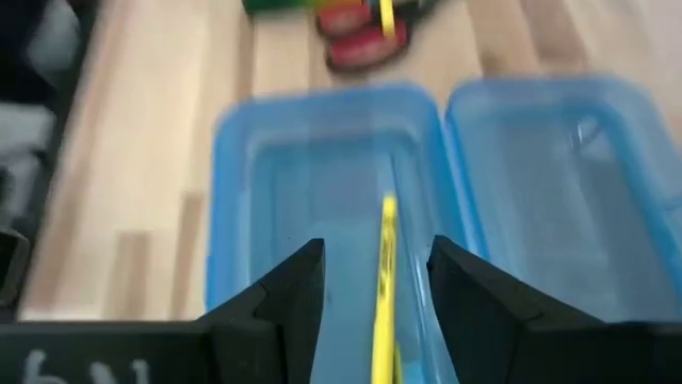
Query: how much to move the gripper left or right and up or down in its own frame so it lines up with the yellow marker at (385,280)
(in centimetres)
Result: You'd move 1.3 centimetres to the right and 6.4 centimetres down.
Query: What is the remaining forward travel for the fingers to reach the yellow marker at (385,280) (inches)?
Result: 3.0 inches from the fingertips.
